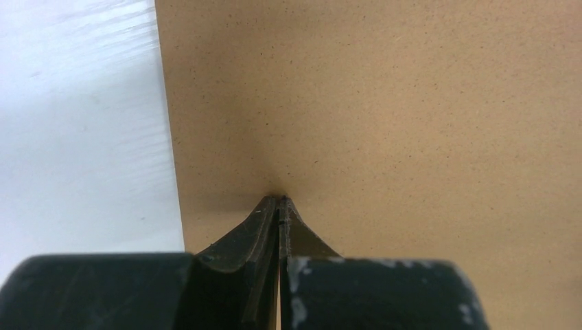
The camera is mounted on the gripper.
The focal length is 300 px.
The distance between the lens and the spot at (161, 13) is 10.3 centimetres.
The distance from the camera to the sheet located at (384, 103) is 12.9 centimetres.
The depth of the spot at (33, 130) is 11.3 centimetres.
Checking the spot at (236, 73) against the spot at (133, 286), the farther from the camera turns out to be the spot at (236, 73).
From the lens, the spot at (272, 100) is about 12.2 centimetres away.
